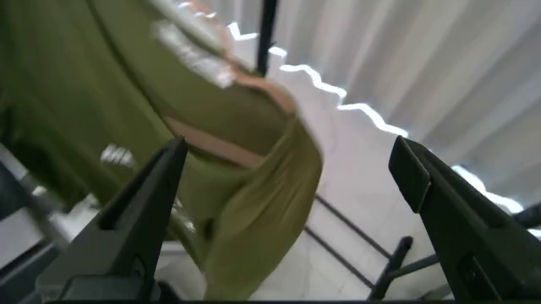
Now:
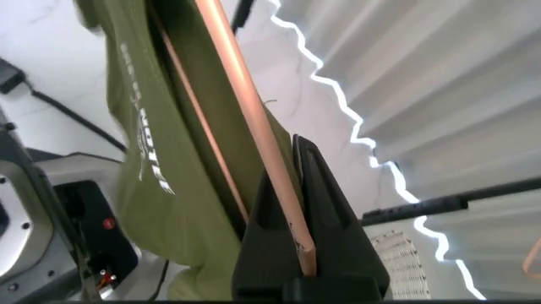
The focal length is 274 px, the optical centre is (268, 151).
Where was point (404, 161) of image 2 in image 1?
[471, 162]
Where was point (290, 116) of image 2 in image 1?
[331, 153]
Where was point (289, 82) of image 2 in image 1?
[319, 120]
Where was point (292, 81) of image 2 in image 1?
[322, 118]
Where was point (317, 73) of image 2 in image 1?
[343, 102]
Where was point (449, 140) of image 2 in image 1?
[518, 123]
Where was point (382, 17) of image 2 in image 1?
[392, 28]
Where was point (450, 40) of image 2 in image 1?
[475, 23]
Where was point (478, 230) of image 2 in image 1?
out of view
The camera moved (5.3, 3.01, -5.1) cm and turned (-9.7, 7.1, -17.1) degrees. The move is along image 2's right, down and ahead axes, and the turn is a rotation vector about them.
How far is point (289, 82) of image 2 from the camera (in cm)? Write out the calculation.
Same point in image 1: (319, 120)
Lens distortion: small
With the camera's turn undone = (319, 120) rotated by (9.7, -7.1, 17.1) degrees = (300, 85)
Shift in x = 300 - 289 = 11 px
Pixels from centre = 300 - 268 = 32 px
Depth = (focal length × move right - pixels from centre × move ahead) / shift = (274 × 5.3 - 32 × (-5.1)) / 11 = (1452.2 - (-163.2)) / 11 = 1615.4 / 11 = 146.9 cm
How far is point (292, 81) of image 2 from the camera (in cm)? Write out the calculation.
Same point in image 1: (322, 118)
Lens distortion: small
With the camera's turn undone = (322, 118) rotated by (9.7, -7.1, 17.1) degrees = (303, 84)
Shift in x = 303 - 292 = 11 px
Pixels from centre = 303 - 268 = 35 px
Depth = (focal length × move right - pixels from centre × move ahead) / shift = (274 × 5.3 - 35 × (-5.1)) / 11 = (1452.2 - (-178.5)) / 11 = 1630.7 / 11 = 148.2 cm
